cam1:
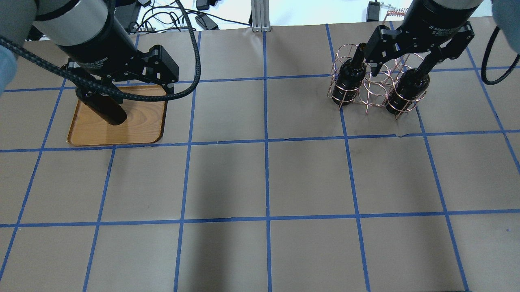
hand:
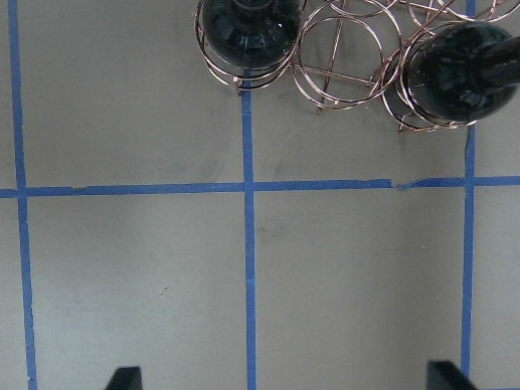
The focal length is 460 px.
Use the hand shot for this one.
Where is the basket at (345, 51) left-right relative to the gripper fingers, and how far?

9 cm right

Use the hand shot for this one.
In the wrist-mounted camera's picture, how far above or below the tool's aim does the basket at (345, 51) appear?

18 cm up

